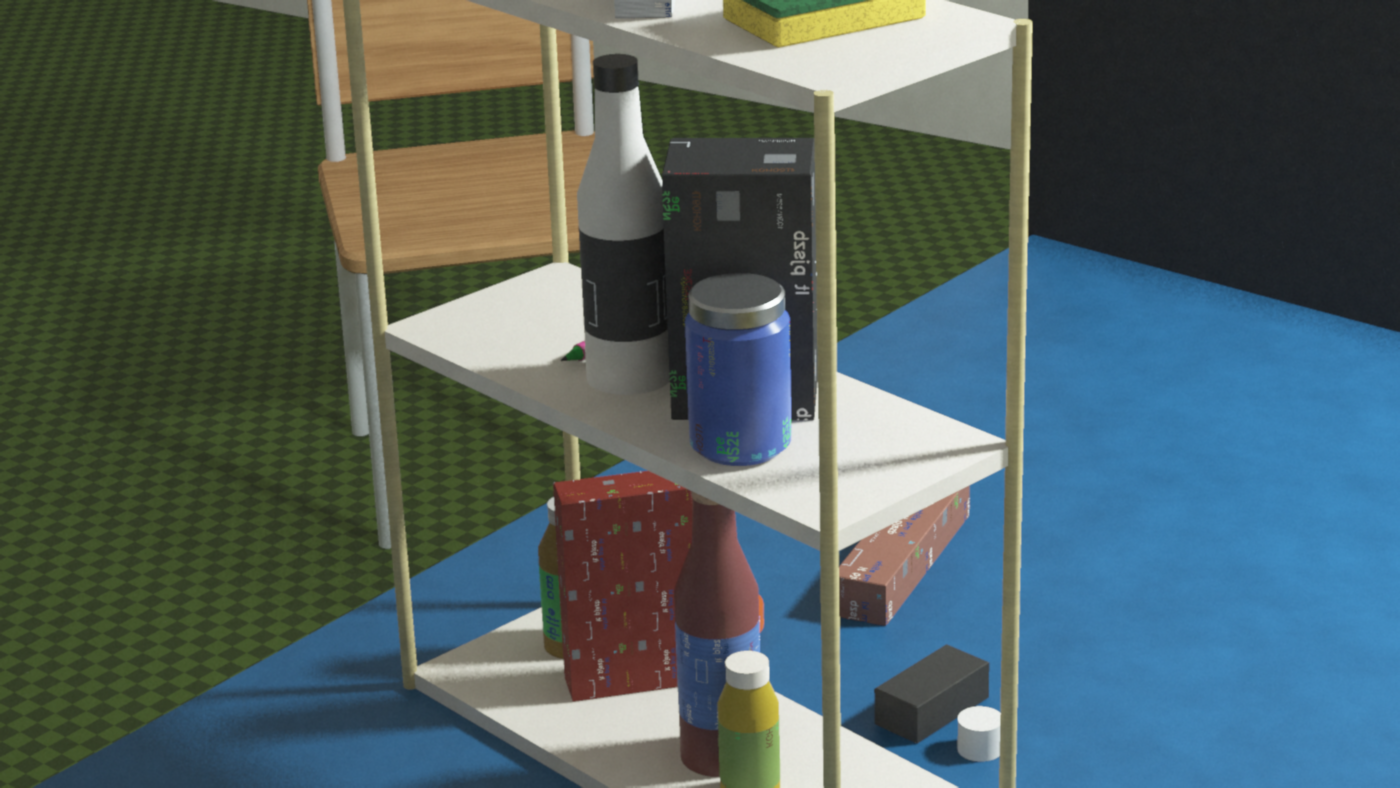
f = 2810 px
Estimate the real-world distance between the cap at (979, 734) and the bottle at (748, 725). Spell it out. twenty centimetres
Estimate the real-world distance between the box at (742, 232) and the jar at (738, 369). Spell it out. ten centimetres
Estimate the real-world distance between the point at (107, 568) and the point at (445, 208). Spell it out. seventy-one centimetres
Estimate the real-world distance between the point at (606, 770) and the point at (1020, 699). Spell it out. thirty-three centimetres
